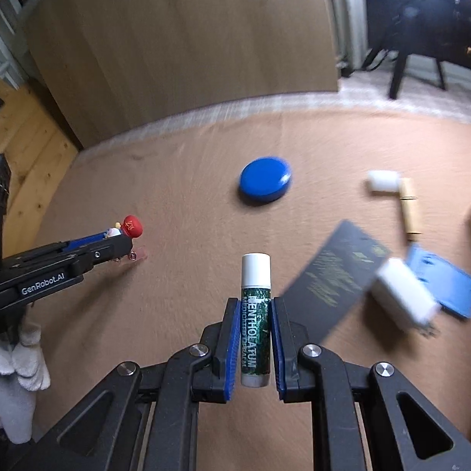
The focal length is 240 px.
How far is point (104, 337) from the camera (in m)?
0.203
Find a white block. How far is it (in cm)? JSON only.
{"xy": [404, 298], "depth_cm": 12.4}
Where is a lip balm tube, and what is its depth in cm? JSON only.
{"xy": [255, 315], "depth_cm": 10.8}
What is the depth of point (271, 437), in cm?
13.3
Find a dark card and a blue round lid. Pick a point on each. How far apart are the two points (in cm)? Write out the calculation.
Dark card: pixel (334, 281), depth ≈ 17.3 cm
Blue round lid: pixel (265, 183), depth ≈ 21.6 cm
Difference across the image ≈ 9.9 cm
Depth difference = 21.6 - 17.3 = 4.3 cm
Total distance = √(difference across the image² + depth difference²) = √(9.9² + 4.3²) = 10.8 cm
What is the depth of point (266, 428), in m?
0.137
